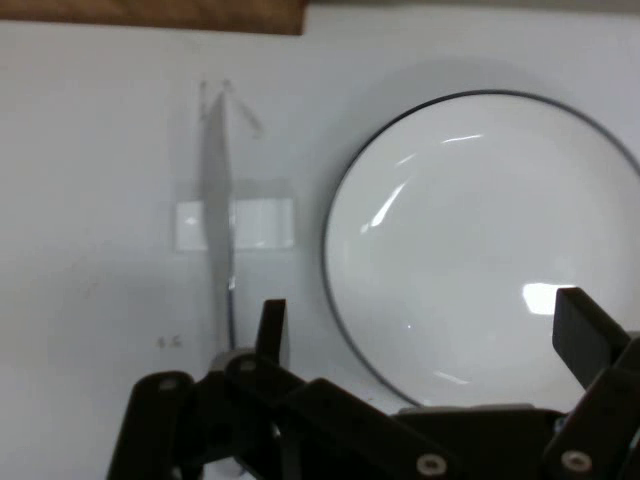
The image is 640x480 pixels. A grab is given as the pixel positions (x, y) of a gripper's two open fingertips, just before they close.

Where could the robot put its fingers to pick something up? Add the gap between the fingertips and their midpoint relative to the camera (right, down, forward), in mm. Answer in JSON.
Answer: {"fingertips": [[166, 218], [307, 246]], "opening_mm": 90, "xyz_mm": [-52, -4, 372]}

